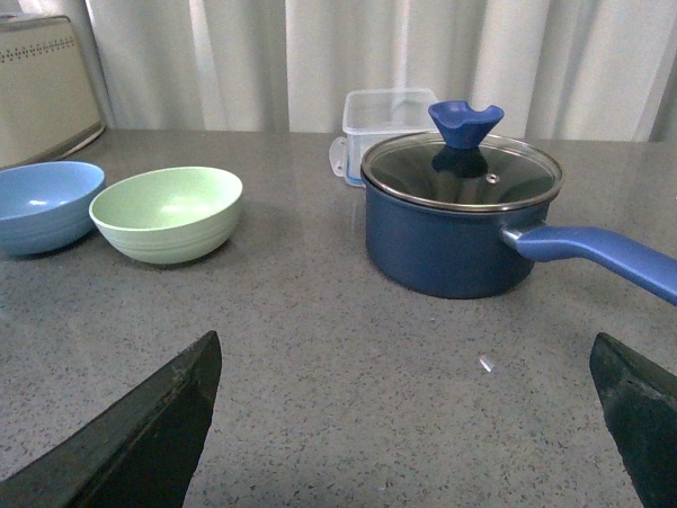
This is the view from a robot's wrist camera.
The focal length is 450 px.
gap fingertips the green bowl seen at (166, 215) = 44cm.
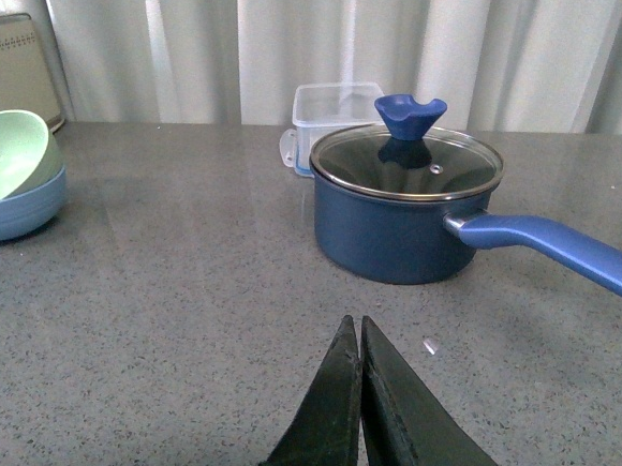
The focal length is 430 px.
gap fingertips the blue bowl seen at (11, 218) = 42cm.
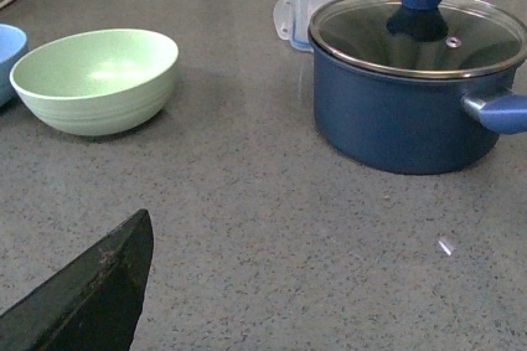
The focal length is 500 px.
gap fingertips the green bowl seen at (98, 82) = 43cm.
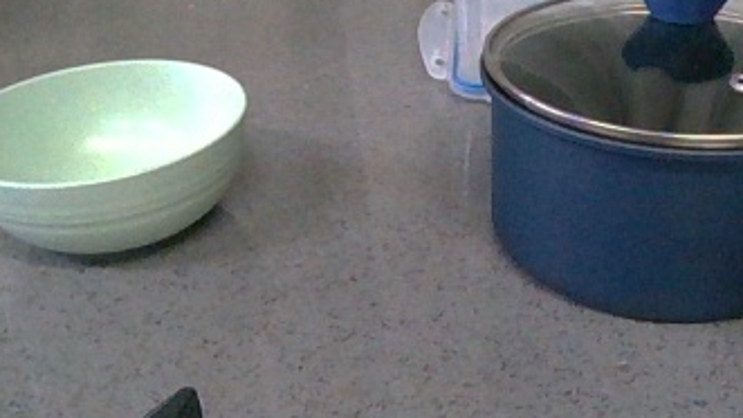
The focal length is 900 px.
gap fingertips the green bowl seen at (95, 158) = 43cm.
